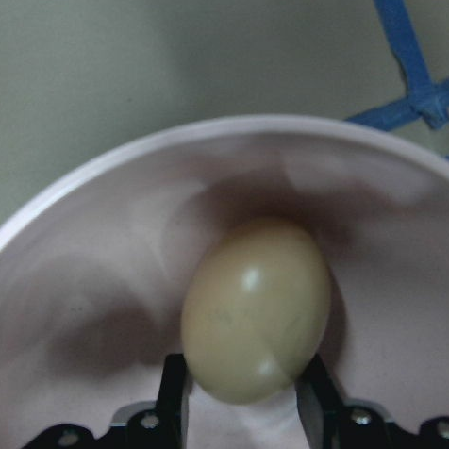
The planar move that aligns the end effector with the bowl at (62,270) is 2 inches to the left and 2 inches up.
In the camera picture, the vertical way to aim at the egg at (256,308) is up.
